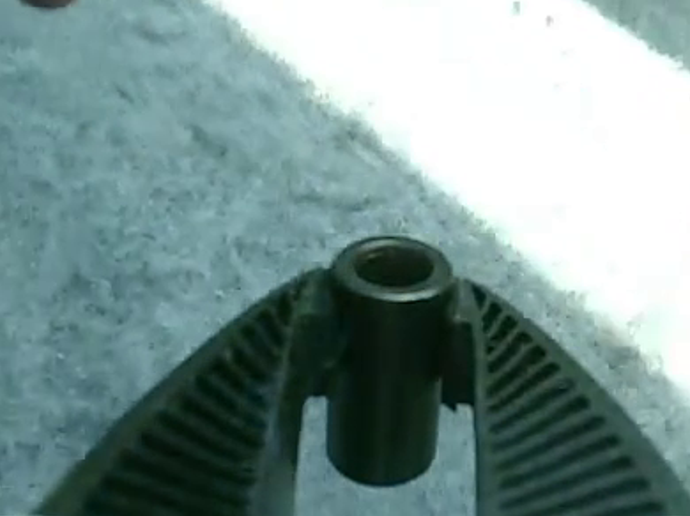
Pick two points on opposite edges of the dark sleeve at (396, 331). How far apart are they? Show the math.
Actual span: about 3.6 cm
Edges: (394, 235), (401, 482)
Apparent span = sqrt((401 - 394)^2 + (482 - 235)^2) = 247 px
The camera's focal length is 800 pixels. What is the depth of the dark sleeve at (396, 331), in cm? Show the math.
Depth = focal length * actual span / apparent span = 800 * 3.6 / 247 = 11.7 cm
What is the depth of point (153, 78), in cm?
26.0
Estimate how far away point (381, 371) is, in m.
0.108
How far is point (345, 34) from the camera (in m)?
0.278
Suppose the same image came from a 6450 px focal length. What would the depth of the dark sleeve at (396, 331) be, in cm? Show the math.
Depth = focal length * actual span / apparent span = 6450 * 3.6 / 247 = 94.0 cm
